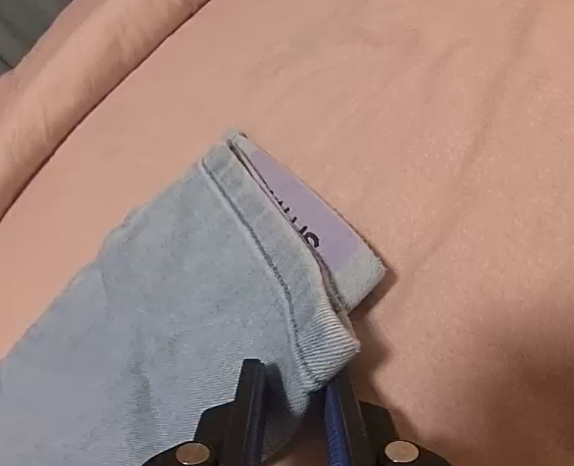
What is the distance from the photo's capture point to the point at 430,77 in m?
0.157

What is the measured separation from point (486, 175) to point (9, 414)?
27.3cm

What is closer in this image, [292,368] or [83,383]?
[292,368]

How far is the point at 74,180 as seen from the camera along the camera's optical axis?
1.148ft

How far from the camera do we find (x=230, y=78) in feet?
0.864

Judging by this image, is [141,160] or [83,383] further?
[141,160]

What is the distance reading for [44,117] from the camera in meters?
0.435

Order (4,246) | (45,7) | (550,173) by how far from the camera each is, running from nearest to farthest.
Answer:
(550,173)
(4,246)
(45,7)

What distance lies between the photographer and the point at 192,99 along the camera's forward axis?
0.282m

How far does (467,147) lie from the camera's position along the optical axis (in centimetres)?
12.9

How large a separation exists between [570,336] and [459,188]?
55 mm

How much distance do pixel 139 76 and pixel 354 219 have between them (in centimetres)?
35.8

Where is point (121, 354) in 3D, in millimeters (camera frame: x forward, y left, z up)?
(172, 71, -51)

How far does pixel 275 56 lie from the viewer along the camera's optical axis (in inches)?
9.55

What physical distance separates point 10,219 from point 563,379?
53.9cm

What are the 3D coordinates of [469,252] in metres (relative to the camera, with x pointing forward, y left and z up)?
(0.110, -0.049, -0.005)

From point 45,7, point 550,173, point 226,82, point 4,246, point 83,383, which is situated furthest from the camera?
point 45,7

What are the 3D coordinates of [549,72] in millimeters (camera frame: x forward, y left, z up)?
(126, -93, 58)

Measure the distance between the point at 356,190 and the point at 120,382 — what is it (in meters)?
0.122

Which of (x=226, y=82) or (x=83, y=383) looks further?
(x=226, y=82)

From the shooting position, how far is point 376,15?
20.9cm

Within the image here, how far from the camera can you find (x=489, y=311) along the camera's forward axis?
9.9cm

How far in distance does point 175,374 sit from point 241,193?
0.239 ft
